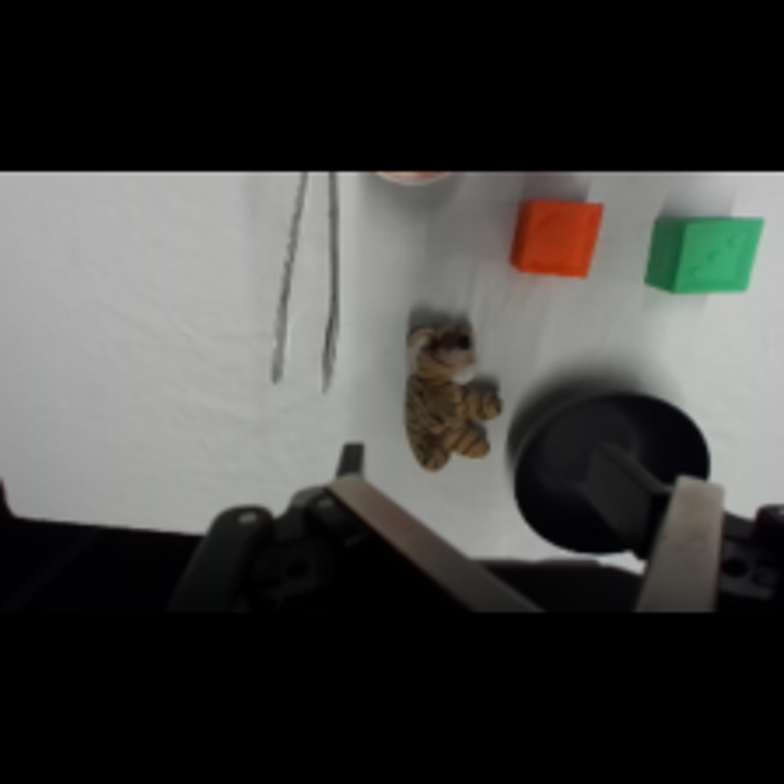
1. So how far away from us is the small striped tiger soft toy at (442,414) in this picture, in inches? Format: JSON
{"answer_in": 14.4}
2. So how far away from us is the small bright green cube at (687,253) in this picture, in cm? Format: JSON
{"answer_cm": 32.4}
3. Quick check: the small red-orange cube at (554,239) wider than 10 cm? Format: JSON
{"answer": false}
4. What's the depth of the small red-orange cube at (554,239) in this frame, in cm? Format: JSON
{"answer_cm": 33.0}
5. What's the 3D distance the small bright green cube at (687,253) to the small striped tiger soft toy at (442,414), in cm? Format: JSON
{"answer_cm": 22.6}
